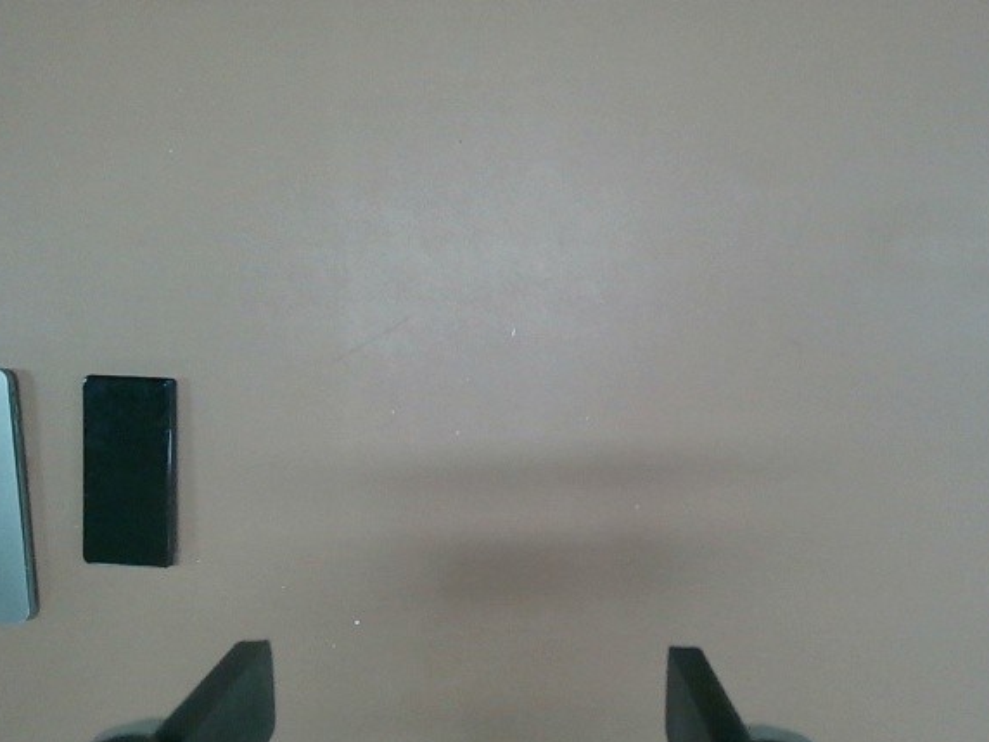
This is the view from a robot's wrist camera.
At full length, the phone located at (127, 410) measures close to 6.1 inches.
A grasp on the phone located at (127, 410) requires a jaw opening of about 2.9 inches.
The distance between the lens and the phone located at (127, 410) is 21.2 inches.
